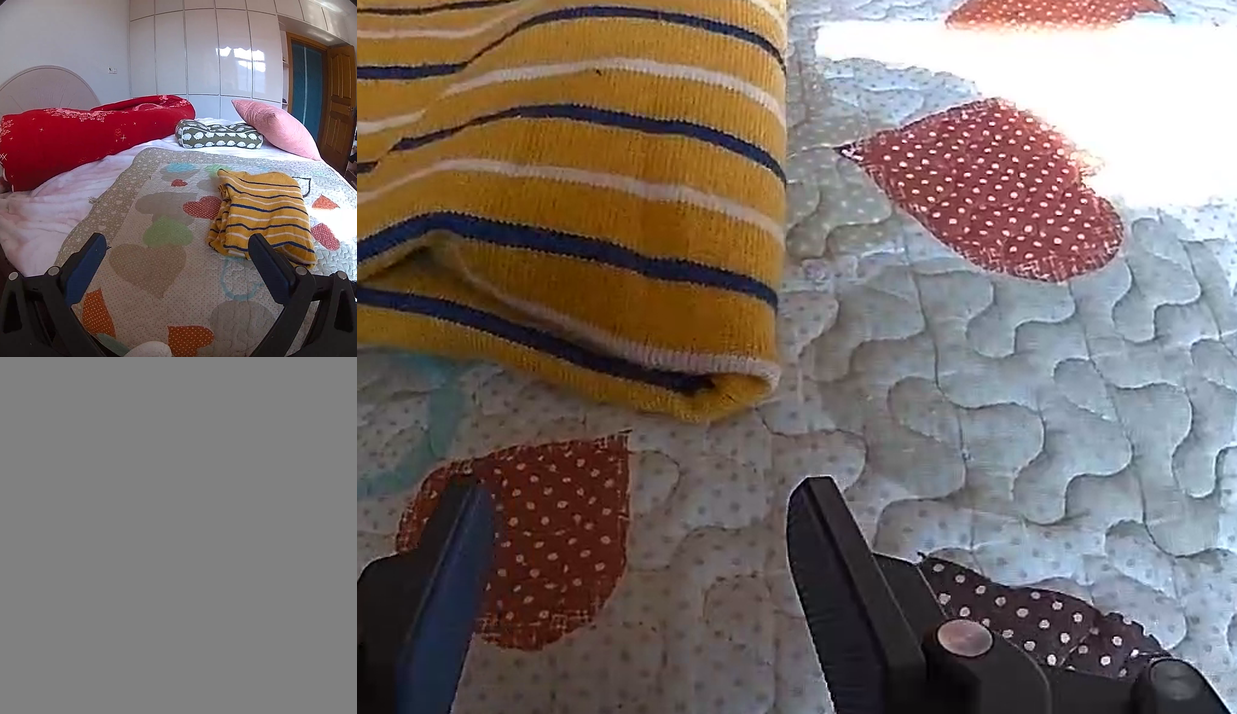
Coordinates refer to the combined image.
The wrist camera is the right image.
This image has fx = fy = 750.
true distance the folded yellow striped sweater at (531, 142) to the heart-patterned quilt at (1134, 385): 0.168m.
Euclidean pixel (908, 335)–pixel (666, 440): 0.069m.
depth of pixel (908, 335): 0.197m.
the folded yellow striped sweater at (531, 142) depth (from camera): 0.171m.
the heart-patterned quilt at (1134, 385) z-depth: 0.183m.
